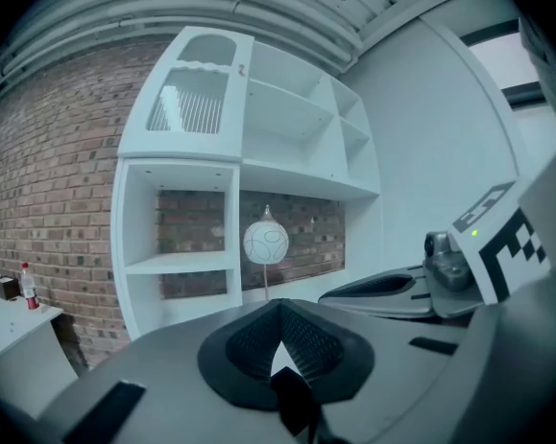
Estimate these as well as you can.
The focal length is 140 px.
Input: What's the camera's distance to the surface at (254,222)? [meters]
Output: 0.677
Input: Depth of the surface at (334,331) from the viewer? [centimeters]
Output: 5.6
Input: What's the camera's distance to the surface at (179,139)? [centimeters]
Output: 27.0
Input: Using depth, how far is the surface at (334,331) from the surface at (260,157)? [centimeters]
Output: 68.4
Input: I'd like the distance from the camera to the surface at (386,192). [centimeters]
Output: 63.0
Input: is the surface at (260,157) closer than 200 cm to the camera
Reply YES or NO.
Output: YES
